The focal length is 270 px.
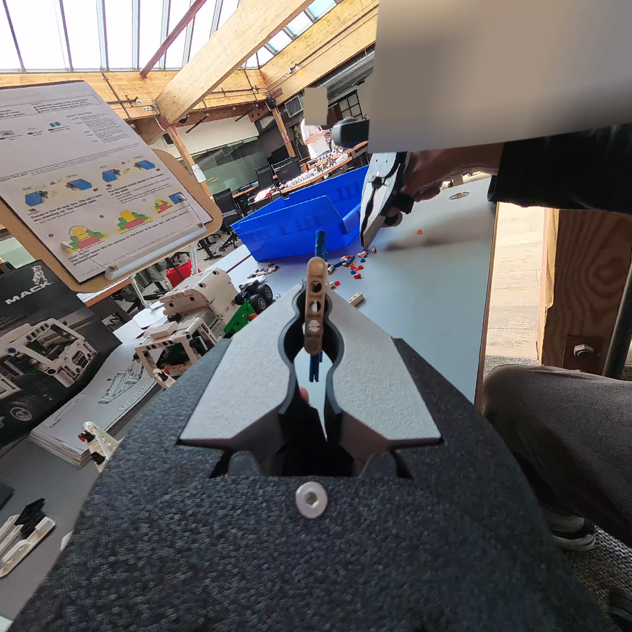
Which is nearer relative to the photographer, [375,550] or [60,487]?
[375,550]

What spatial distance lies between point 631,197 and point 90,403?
686mm

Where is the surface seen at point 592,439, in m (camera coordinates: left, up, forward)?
(-0.299, -0.133, 0.286)

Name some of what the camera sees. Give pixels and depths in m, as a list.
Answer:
- instruction board [96, 177]: 0.536 m
- booklet [113, 393]: 0.364 m
- grey table [427, 290]: 0.295 m

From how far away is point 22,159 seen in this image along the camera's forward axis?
19.46 inches

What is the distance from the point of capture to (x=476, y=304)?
0.248 metres

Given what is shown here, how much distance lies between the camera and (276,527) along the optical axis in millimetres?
46

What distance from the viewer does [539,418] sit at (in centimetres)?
33.0

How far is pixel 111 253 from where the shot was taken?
502 millimetres

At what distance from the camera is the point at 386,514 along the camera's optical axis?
0.048m

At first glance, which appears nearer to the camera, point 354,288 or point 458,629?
point 458,629

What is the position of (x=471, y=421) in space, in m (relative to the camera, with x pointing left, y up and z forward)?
(-0.040, -0.027, 0.068)

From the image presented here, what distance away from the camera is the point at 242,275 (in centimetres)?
62.2

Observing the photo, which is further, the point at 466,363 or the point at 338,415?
the point at 466,363

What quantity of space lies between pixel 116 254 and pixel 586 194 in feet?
2.348

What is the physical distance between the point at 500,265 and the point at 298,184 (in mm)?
2546

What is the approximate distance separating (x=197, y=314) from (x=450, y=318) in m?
0.258

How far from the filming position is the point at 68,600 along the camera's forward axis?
4.0 cm
